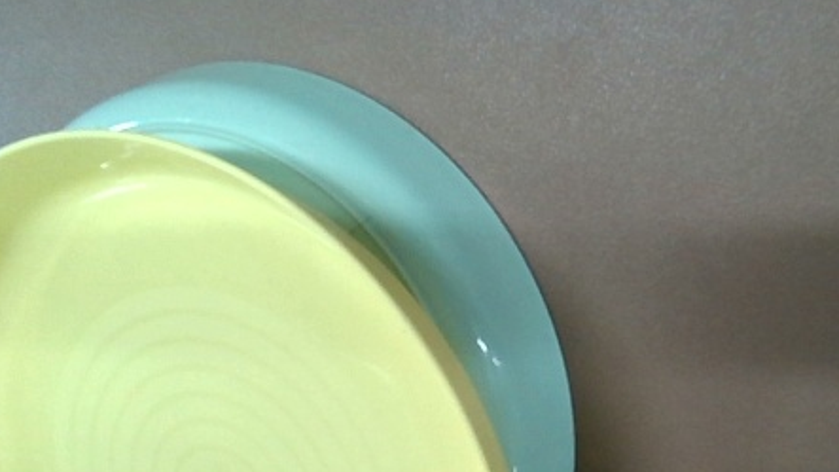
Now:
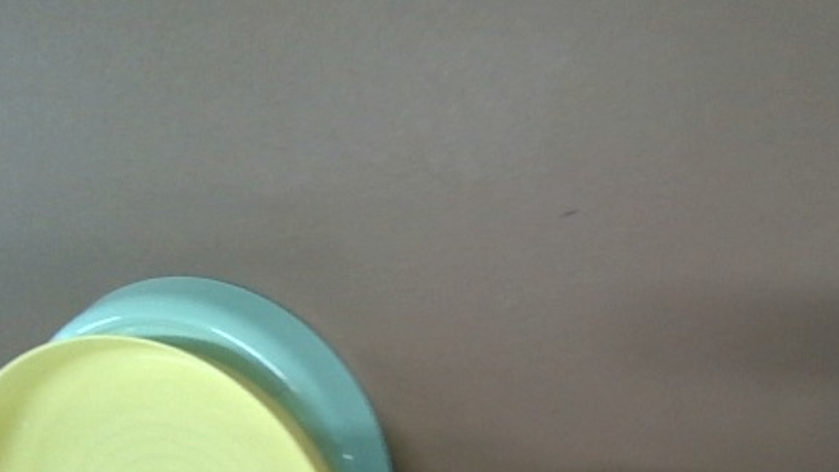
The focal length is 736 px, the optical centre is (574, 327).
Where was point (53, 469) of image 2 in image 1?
[44, 401]
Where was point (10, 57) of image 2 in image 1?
out of view
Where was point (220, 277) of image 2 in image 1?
[265, 64]
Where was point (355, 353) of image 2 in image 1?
[498, 167]
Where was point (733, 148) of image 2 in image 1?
out of view
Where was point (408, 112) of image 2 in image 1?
out of view
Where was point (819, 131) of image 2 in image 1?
out of view
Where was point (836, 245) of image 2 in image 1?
out of view
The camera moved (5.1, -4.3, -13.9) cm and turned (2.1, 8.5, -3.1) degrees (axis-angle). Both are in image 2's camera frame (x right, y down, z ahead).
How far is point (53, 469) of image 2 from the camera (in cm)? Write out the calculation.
Same point in image 1: (44, 401)
Lens distortion: small
Corrected for the turn = (44, 401) rotated by (-2.1, -8.5, 3.1) degrees = (-151, 404)
Shift in x = -151 - 53 = -204 px
Pixels from centre = -151 - 574 = -725 px
Depth = (focal length * move right - pixels from centre * move ahead) / shift = (736 * 5.1 - (-725) * (-13.9)) / (-204) = (3753.6 - 10077.5) / (-204) = -6323.9 / (-204) = 31.0 cm
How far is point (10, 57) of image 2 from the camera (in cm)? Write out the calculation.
Same point in image 1: out of view, so can't triangulate
Depth by eye ≈ 31.1 cm
